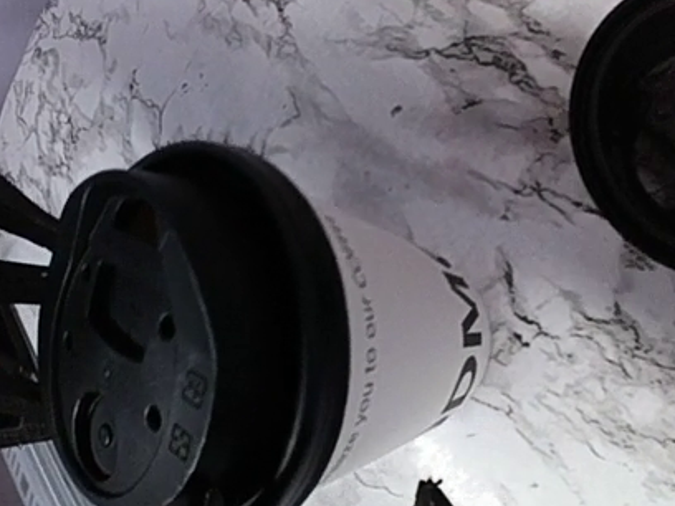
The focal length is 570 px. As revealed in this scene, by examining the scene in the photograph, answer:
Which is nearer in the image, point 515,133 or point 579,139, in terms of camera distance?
point 579,139

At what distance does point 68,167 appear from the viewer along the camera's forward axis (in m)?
0.385

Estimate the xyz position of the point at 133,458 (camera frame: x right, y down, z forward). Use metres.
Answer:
(-0.040, 0.041, 0.104)

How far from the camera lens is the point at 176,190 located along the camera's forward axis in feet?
0.340

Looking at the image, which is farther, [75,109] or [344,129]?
[75,109]

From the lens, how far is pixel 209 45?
0.295 m

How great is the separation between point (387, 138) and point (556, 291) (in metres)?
0.088

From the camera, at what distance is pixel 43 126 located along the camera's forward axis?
42.6 centimetres

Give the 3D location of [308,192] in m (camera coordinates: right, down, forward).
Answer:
(-0.012, -0.025, 0.240)

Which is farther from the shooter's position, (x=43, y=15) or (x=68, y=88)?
(x=43, y=15)

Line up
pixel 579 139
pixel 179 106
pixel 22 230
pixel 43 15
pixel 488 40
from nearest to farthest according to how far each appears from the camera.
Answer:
pixel 579 139, pixel 22 230, pixel 488 40, pixel 179 106, pixel 43 15

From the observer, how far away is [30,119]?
0.448 meters

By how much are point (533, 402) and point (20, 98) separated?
1.691ft

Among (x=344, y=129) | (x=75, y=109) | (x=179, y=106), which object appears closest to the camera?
(x=344, y=129)

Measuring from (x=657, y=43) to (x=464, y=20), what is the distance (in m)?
0.078

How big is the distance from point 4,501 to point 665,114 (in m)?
0.555

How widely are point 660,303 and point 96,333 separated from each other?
153mm

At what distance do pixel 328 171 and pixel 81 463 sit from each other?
0.155 meters

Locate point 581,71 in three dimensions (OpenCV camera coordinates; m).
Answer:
(0.072, -0.052, 0.151)

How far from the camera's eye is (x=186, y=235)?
0.096m

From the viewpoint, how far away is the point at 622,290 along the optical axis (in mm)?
160

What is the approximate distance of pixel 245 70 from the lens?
0.274 metres

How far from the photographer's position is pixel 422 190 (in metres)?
0.207
